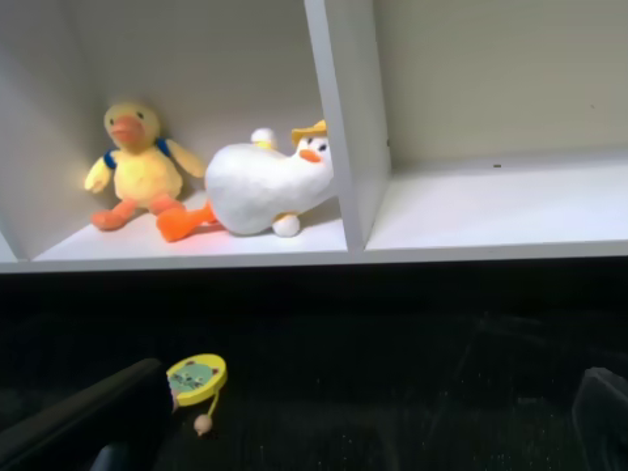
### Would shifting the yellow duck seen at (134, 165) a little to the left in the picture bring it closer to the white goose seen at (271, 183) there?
no

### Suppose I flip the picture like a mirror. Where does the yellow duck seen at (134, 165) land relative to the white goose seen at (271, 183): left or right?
right

